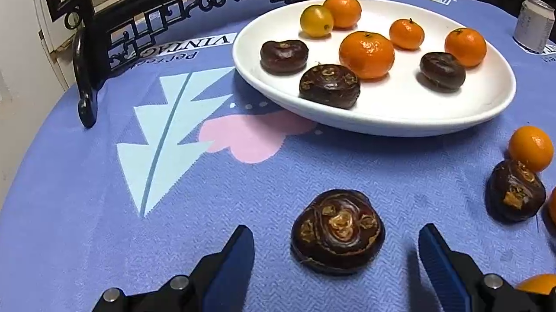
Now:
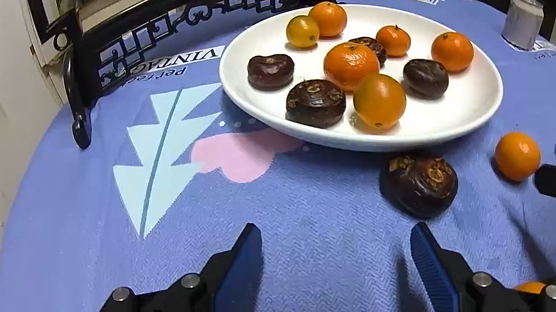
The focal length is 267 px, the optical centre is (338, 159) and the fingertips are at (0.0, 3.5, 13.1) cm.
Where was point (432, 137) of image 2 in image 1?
[446, 122]
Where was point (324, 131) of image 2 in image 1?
[339, 111]
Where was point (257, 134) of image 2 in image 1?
[268, 116]
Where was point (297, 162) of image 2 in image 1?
[309, 144]
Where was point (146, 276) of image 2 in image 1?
[143, 256]
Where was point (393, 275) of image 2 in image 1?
[406, 264]
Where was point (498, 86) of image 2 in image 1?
[511, 82]
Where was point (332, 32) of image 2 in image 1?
[346, 23]
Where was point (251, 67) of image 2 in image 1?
[264, 51]
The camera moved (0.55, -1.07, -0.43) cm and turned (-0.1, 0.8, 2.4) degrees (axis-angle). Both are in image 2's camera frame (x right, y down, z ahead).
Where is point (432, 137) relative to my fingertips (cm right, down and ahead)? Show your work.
Match in image 1: (446, 122)
Lens distortion: small
With the camera's turn undone = (446, 122) rotated by (0.1, -0.8, -2.4) degrees = (440, 117)
Shift in y = 117 - 137 = -20 px
Pixels from centre = 117 - 159 = -42 px
Depth = (focal length × move down - pixels from centre × move ahead) / shift = (267 × (-1.07) - (-42) × (-0.43)) / (-20) = (-285.69 - 18.06) / (-20) = -303.75 / (-20) = 15.2 cm
Right of the camera ≈ 5.6 cm
Down from the camera ≈ -1.3 cm
From the fingertips = (right, down, depth) - fingertips = (5.6, -1.3, 15.2) - (0.0, 3.5, 13.1) = (5.6, -4.8, 2.1) cm
Would closing now pinch that exact spot? no
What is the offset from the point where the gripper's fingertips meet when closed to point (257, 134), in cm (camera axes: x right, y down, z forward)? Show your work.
Match in image 1: (268, 116)
Lens distortion: small
With the camera's turn undone = (268, 116) rotated by (0.1, -0.8, -2.4) degrees = (262, 118)
Shift in y = 118 - 134 = -16 px
Pixels from centre = 118 - 159 = -41 px
Depth = (focal length × move down - pixels from centre × move ahead) / shift = (267 × (-1.07) - (-41) × (-0.43)) / (-16) = (-285.69 - 17.63) / (-16) = -303.32 / (-16) = 19.0 cm
Right of the camera = (x - centre x) × depth / focal length = (257 - 338) × 19.0 / 267 = -5.8 cm
Down from the camera = (y - centre y) × depth / focal length = (134 - 159) × 19.0 / 267 = -1.8 cm
From the fingertips = (right, down, depth) - fingertips = (-5.8, -1.8, 19.0) - (0.0, 3.5, 13.1) = (-5.8, -5.3, 5.9) cm
Would closing now pinch that exact spot? no
